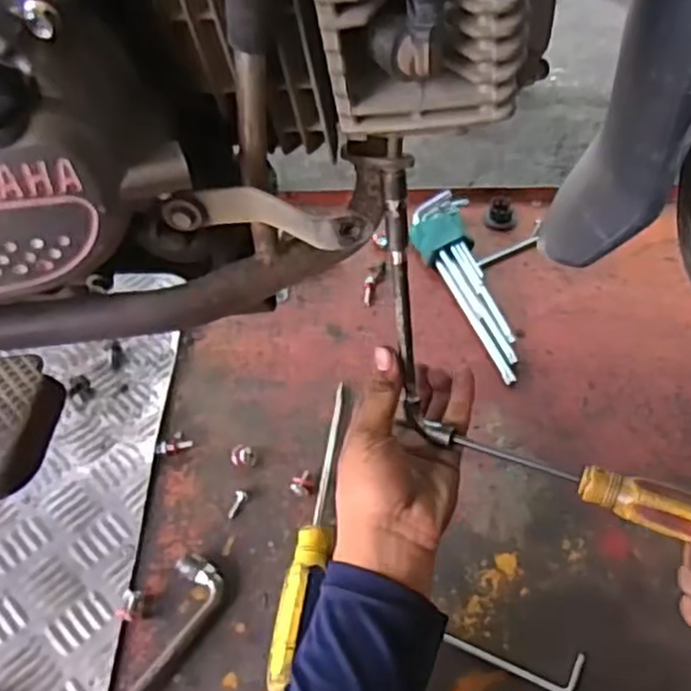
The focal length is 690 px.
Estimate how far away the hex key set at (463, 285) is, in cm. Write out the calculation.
Edges: (435, 194), (508, 387)
Physical span ≈ 19.3 cm
Span in the image = √((508 − 435)² + (387 − 194)²) = 206 px
Depth = focal length × physical span ÷ span in the image = 690 × 19.3 ÷ 206 = 64.6 cm
